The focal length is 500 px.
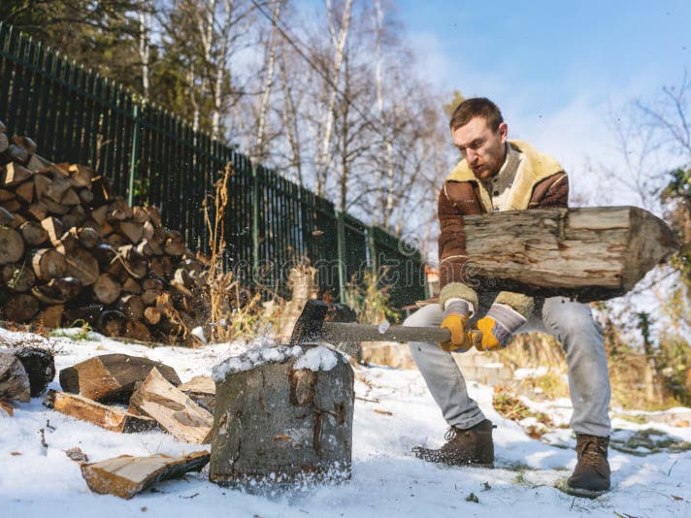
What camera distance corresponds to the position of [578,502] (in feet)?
6.42

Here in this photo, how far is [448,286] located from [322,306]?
84 centimetres

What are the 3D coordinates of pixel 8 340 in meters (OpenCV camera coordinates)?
(-1.85, 0.45, 2.79)

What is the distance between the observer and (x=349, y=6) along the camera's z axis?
15.0 m

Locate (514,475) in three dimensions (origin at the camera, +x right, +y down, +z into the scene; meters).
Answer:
(0.81, 1.03, 2.40)

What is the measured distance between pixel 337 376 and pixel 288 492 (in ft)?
1.29

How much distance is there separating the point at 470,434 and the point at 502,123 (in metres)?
1.58

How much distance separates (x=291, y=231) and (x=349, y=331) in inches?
199

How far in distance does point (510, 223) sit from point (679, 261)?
19.6 feet

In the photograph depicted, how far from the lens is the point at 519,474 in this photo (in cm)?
242

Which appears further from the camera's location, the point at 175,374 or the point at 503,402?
the point at 503,402

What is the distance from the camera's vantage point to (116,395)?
234 cm

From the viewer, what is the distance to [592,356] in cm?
220

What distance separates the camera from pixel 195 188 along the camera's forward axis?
5329 mm

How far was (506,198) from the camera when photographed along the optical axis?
8.44 feet

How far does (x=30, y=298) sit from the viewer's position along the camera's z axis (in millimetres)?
3703

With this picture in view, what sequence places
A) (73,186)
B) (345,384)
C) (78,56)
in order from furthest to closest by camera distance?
(78,56) → (73,186) → (345,384)

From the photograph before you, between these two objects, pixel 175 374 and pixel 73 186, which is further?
pixel 73 186

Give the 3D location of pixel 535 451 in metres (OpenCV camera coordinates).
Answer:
(1.21, 1.22, 3.20)

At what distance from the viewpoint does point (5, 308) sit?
141 inches

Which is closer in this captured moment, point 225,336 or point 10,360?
point 10,360

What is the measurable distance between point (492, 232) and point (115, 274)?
3384mm

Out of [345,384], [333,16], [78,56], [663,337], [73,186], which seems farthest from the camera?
[333,16]
